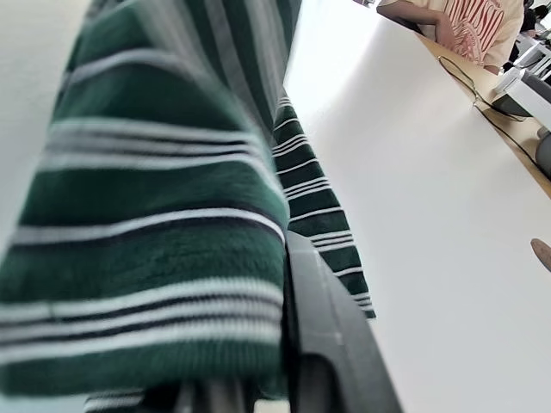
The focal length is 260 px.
[INFO] the spot at pixel (458, 91) vs the spot at pixel (350, 249) closest: The spot at pixel (350, 249)
[INFO] lens-to-spot at pixel (531, 102) distance: 42.8 cm
[INFO] the spot at pixel (202, 328) distance from lens: 6.1 cm
[INFO] distance from camera to the spot at pixel (53, 291): 7.0 cm
[INFO] distance camera to the spot at pixel (137, 143): 7.8 cm
